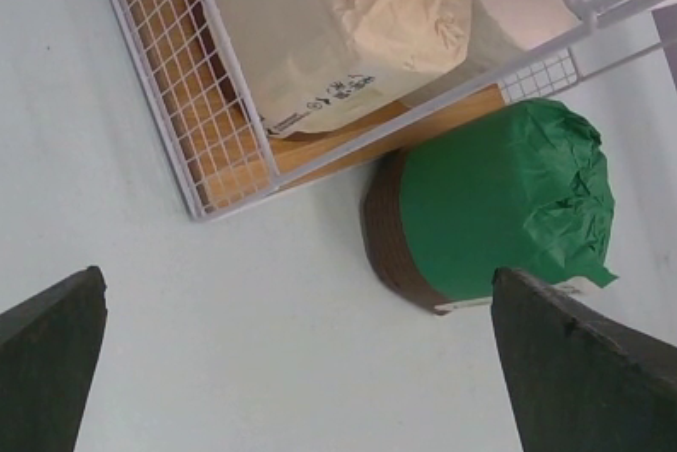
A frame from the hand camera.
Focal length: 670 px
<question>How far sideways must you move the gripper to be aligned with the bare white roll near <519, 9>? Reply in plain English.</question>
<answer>The lateral shift required before the jaws line up with the bare white roll near <519, 9> is 13.2 centimetres to the right.</answer>
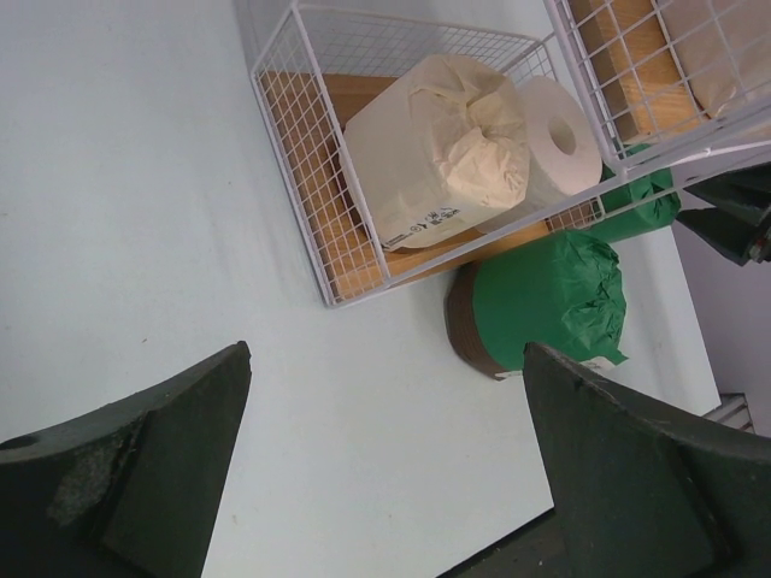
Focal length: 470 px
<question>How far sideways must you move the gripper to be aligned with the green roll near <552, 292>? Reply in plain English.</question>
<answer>The lateral shift required before the jaws line up with the green roll near <552, 292> is 12.3 centimetres to the right.</answer>
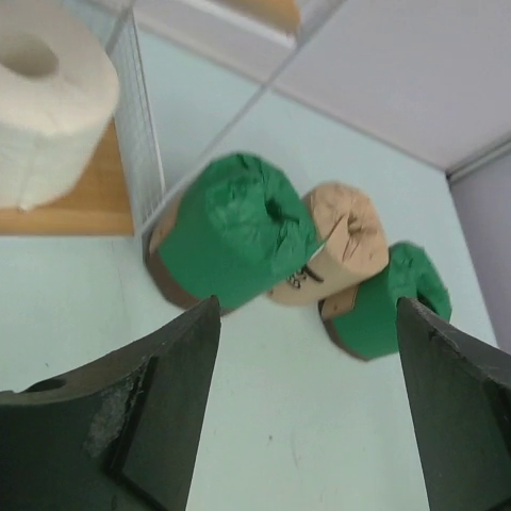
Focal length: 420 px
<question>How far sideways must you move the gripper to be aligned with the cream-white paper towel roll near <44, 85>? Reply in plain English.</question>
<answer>The lateral shift required before the jaws line up with the cream-white paper towel roll near <44, 85> is 16.1 centimetres to the left.</answer>
